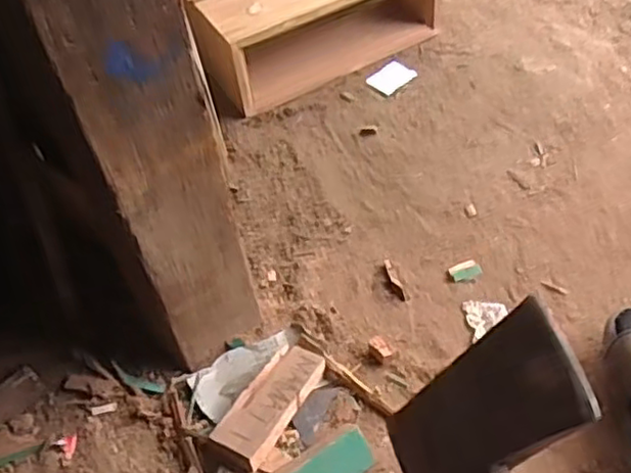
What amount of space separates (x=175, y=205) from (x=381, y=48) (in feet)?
2.392

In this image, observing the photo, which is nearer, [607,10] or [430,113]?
[430,113]

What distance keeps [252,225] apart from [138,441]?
1.189ft

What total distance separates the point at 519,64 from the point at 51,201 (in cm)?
81.6

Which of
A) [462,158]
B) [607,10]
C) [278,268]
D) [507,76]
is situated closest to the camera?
[278,268]

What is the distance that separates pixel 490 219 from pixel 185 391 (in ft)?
1.624

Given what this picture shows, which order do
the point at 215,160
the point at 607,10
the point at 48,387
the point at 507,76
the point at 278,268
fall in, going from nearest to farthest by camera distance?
the point at 215,160 < the point at 48,387 < the point at 278,268 < the point at 507,76 < the point at 607,10

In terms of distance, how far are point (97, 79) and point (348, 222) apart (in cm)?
53.5

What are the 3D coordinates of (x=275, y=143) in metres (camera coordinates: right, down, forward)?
(-0.064, -0.152, 1.150)

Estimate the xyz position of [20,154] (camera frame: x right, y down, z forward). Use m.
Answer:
(-0.308, -0.084, 0.751)

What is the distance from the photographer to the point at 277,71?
120.7 centimetres

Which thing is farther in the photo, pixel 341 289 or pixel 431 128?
pixel 431 128

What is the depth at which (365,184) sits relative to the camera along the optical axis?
1.070 m

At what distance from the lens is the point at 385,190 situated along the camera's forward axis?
3.467ft

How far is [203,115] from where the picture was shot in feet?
2.058

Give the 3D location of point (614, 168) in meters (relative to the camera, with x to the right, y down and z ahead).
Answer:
(0.461, -0.106, 1.040)

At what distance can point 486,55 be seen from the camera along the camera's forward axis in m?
1.227

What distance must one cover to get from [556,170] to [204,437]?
2.170ft

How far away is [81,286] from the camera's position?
2.774ft

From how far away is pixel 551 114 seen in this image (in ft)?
3.695

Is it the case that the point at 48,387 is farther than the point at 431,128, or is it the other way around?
the point at 431,128

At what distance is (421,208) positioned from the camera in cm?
101.9

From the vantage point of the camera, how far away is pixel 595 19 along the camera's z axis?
1344 mm
